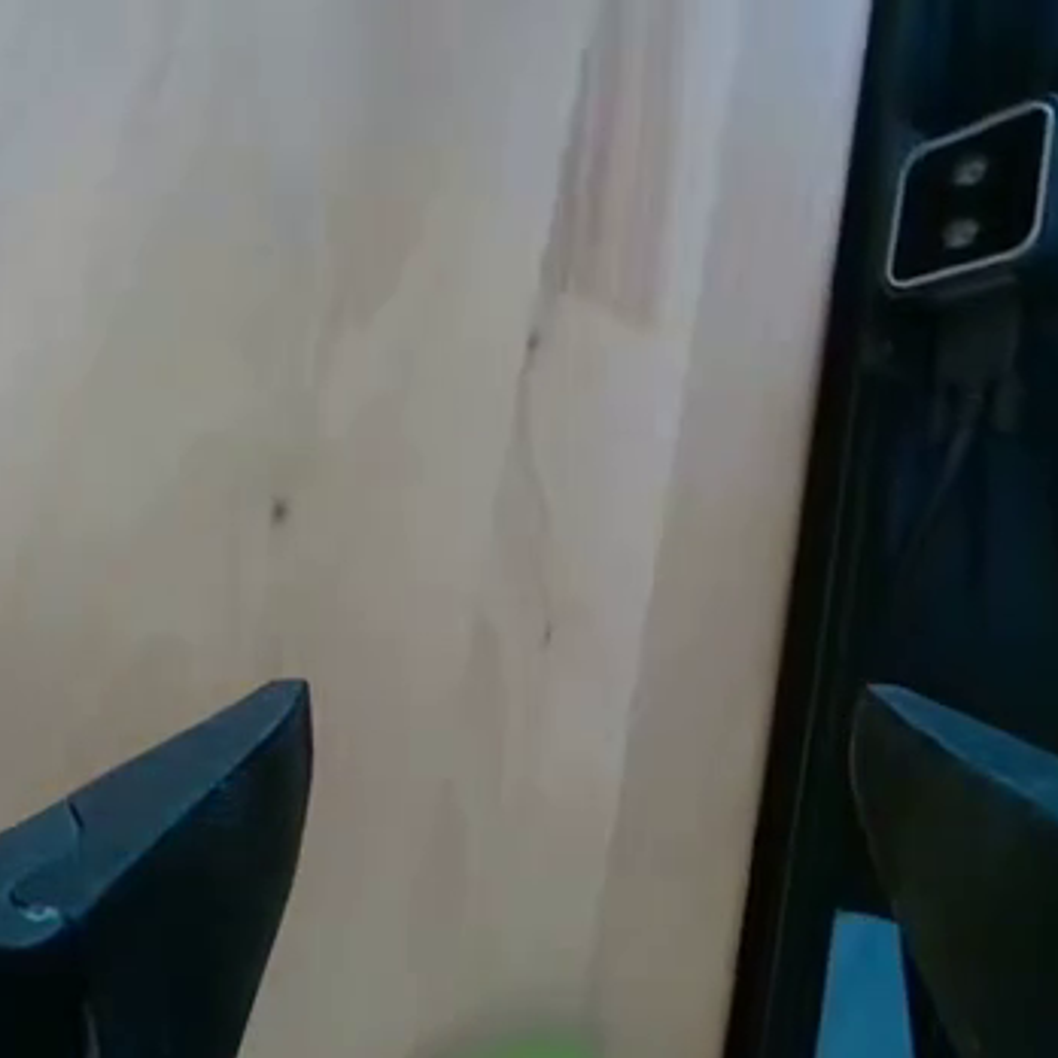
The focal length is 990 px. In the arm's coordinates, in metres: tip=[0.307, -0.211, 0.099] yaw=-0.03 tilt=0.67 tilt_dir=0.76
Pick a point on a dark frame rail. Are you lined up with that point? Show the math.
Dark frame rail: at (810, 609)
Spot straight below the gripper: (262, 699)
Error right in the image ≈ 0.156 m
Error up in the image ≈ 0.022 m
Image right, in the arm's axes = (cos(yaw), sin(yaw)) = (cos(-0.03), sin(-0.03)) = (1.000, -0.030)
Image up, in the arm's axes = (-sin(yaw), cos(yaw)) = (0.030, 1.000)
Move = error right × image right + error up × image up = 0.156 × (1.000, -0.030) + 0.022 × (0.030, 1.000) = (0.157, 0.017) m
Goal = tip + move = (0.307, -0.211) + (0.157, 0.017) = (0.464, -0.194) m
Distance to move = √(0.157² + 0.017²) = 0.158 m
Lined up (within 0.02 m)? 0.158 ≥ 0.02, so no
